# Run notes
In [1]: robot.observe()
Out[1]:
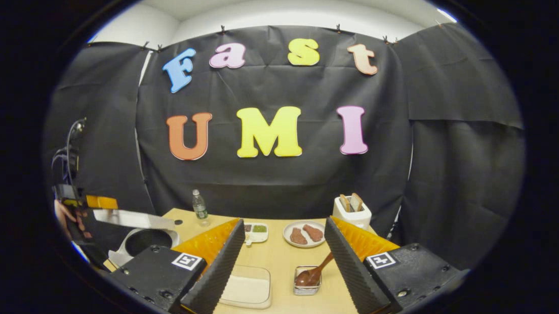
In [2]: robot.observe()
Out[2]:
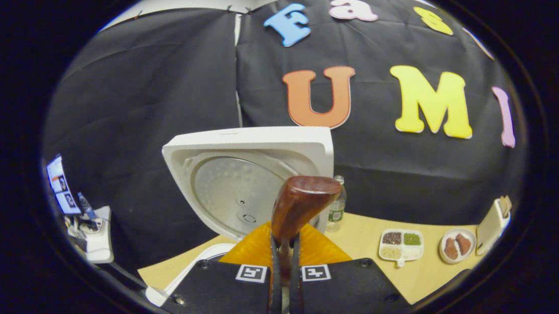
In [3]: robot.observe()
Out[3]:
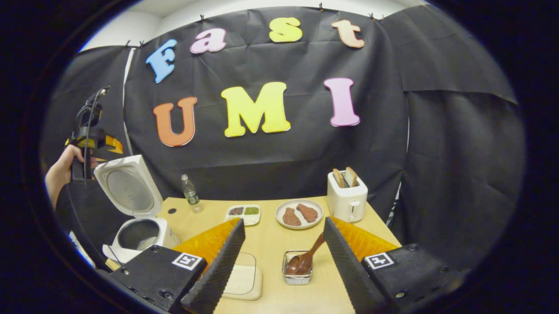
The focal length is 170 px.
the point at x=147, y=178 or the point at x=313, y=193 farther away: The point at x=313, y=193.
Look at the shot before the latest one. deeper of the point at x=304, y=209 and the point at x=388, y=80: The point at x=388, y=80.
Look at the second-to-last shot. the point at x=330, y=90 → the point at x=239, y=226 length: 61.1 cm.
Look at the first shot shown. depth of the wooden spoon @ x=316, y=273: 31.6 cm.
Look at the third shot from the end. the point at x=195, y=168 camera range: 85.4 cm.
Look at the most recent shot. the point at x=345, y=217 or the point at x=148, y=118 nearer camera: The point at x=345, y=217.
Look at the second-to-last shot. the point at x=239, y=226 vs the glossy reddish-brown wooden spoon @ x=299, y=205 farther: The point at x=239, y=226.
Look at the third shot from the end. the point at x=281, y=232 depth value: 66.2 cm.
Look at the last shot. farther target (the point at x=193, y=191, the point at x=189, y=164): The point at x=189, y=164.
